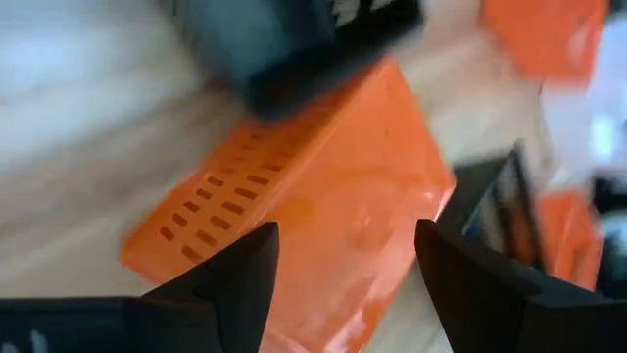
In this photo, does the spot at pixel (588, 31) lie less than 0.15 m from the point the shot was taken from? No.
In this photo, does the spot at pixel (29, 120) lie less than 0.047 m from the point the shot was taken from? No.
In this photo, does the spot at pixel (136, 96) lie less than 0.3 m from the point the shot was taken from? Yes.
In this photo, does the spot at pixel (309, 65) lie less than 0.087 m from the point the shot was taken from? No.
In this photo, does the spot at pixel (55, 41) lie less than 0.2 m from the point the shot was taken from? Yes.
In this photo, does the spot at pixel (303, 291) lie less than 0.05 m from the point the shot was taken from? No.
